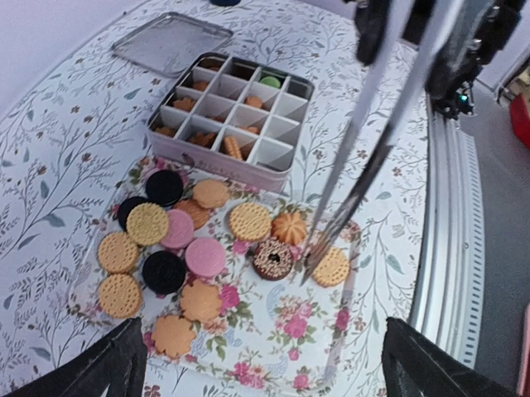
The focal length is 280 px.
Operator: The tray located at (269, 150) remains still. In the picture, must the orange-tan biscuit located at (174, 335) travel down or up to get to it?
A) down
B) up
Robot: B)
Operator: Compared with the orange-tan biscuit located at (174, 335), which side is the tray located at (269, 150) on in the image, left or right?
A) left
B) right
Robot: B)
